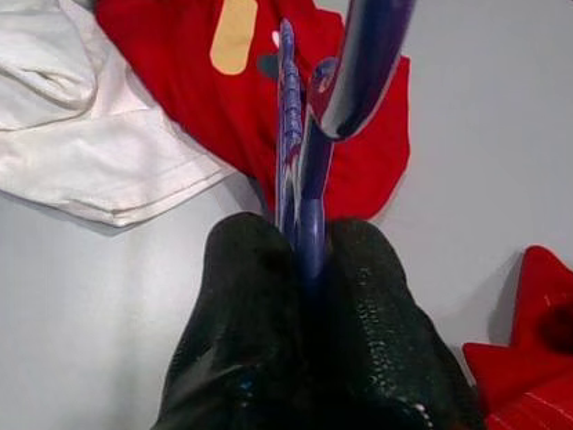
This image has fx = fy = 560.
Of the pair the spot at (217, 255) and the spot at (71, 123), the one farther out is the spot at (71, 123).
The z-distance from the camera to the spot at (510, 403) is 19.4 cm.
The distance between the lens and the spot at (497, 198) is 35.8 cm.
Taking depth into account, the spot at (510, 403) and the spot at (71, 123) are 24.4 cm apart.
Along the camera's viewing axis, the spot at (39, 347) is 21.9 cm out.
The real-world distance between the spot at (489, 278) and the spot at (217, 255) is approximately 26.0 cm.
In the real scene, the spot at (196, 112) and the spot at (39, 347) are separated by 15.5 cm, point to point.
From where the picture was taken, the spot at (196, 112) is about 31.7 cm away.
